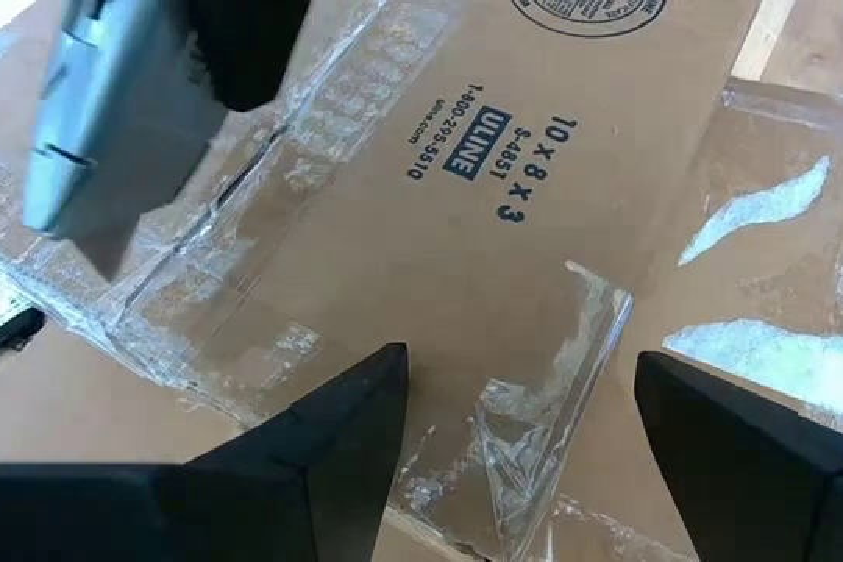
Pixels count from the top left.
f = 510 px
What's the planar correction from the current tool axis to the silvery-blue utility knife @ (164,63)? Roughly is fine. Answer: 62 mm to the left, 62 mm up.
Tell me how far into the scene the silvery-blue utility knife @ (164,63) sits, measured from the camera. Roughly is fine. Answer: 86 mm.
